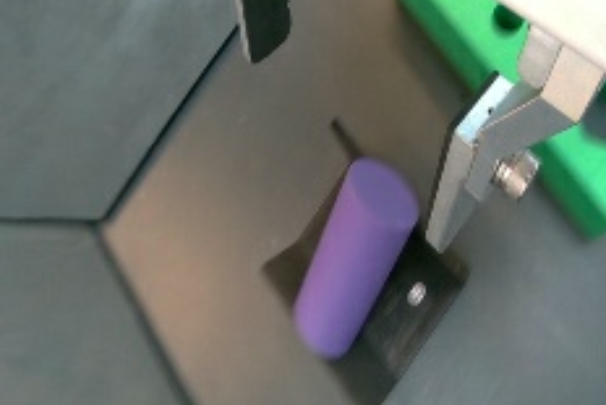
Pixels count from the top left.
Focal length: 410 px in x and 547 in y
The purple cylinder peg is roughly 0.045 m across.
